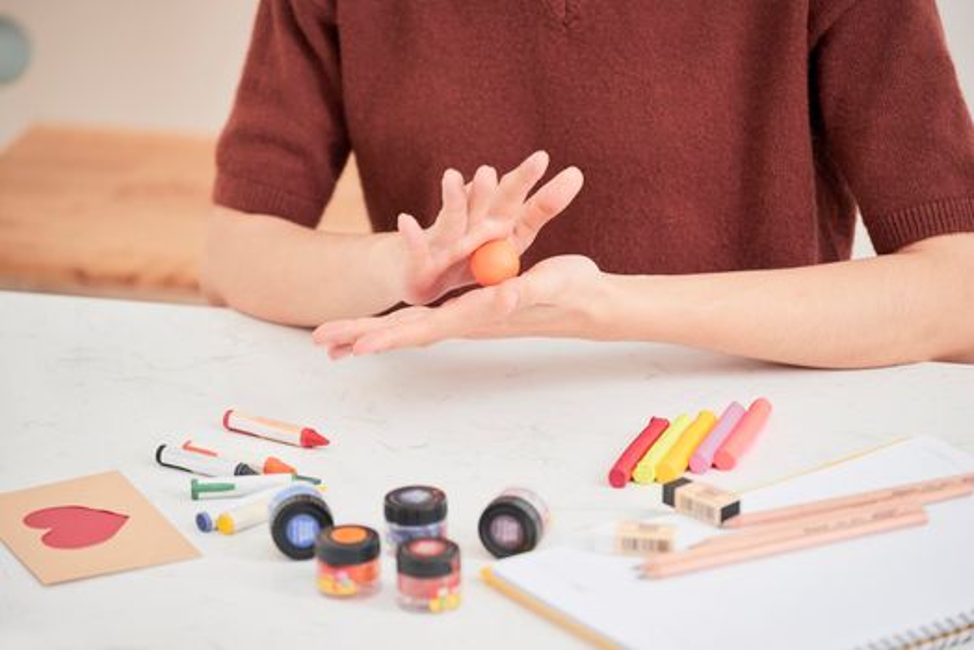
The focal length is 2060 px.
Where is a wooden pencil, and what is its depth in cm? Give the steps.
Location: (785, 545)
Edge pixels: (644, 571), (926, 515)
Apparent size = sqrt((926 - 644)^2 + (571 - 515)^2) = 288 px
Actual size: about 16.4 cm
Depth = focal length * actual size / apparent size = 2060 * 16.4 / 288 = 117.3 cm
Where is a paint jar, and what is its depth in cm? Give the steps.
Location: (428, 574)
Edge pixels: (424, 537), (432, 611)
Apparent size = sqrt((432 - 424)^2 + (611 - 537)^2) = 74 px
Actual size: about 4.0 cm
Depth = focal length * actual size / apparent size = 2060 * 4.0 / 74 = 111.4 cm
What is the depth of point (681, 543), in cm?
117.5
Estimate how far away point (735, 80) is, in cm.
165.0
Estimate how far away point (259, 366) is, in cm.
150.0
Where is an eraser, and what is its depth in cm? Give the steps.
Location: (701, 500)
Edge pixels: (664, 491), (738, 511)
Apparent size = sqrt((738 - 664)^2 + (511 - 491)^2) = 77 px
Actual size: about 4.5 cm
Depth = focal length * actual size / apparent size = 2060 * 4.5 / 77 = 120.4 cm
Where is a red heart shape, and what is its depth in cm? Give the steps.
Location: (75, 526)
Edge pixels: (25, 522), (123, 524)
Apparent size = sqrt((123 - 25)^2 + (524 - 522)^2) = 98 px
Actual size: about 5.9 cm
Depth = focal length * actual size / apparent size = 2060 * 5.9 / 98 = 124.0 cm
